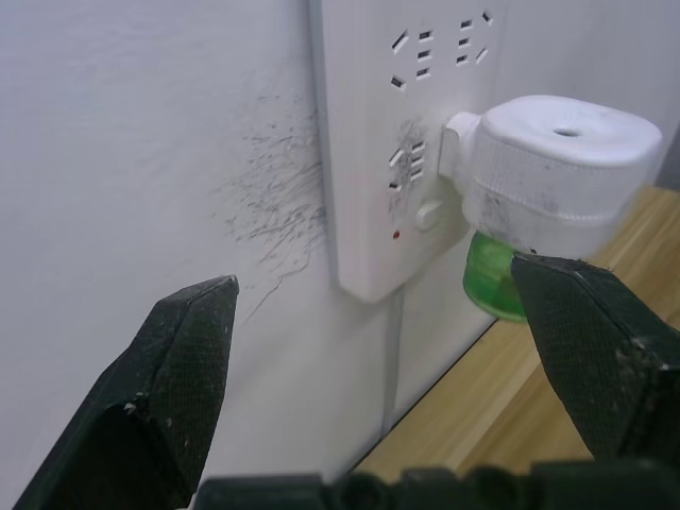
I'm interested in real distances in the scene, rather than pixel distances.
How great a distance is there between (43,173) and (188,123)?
42mm

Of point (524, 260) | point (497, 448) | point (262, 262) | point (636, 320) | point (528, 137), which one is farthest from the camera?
point (497, 448)

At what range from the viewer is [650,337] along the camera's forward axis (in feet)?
0.208

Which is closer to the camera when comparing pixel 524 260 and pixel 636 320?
pixel 636 320

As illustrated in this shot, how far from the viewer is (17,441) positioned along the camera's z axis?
0.457ft

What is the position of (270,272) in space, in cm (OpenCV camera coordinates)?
(-3.0, 0.8, 18.5)

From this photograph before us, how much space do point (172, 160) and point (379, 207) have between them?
0.081 metres

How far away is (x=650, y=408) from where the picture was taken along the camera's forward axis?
0.061m

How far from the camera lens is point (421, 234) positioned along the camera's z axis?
0.206 meters

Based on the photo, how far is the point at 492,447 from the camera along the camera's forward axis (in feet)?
0.982

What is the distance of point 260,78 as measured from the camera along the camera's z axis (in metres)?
0.143

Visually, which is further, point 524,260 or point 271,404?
point 271,404

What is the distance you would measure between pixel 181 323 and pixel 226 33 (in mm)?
96

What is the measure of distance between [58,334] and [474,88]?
0.603 ft

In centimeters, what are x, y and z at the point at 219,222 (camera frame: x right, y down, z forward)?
(-4.4, -1.2, 15.6)

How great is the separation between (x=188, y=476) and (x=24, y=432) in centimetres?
10.8

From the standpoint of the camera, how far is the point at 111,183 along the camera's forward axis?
124 mm

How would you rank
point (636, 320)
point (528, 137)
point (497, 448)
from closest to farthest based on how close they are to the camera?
point (636, 320) < point (528, 137) < point (497, 448)

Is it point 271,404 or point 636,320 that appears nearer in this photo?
point 636,320

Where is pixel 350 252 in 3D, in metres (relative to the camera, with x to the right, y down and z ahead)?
(0.004, -0.001, 0.190)

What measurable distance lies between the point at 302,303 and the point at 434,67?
0.119m

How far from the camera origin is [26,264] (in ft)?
0.387

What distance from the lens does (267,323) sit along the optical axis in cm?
19.6
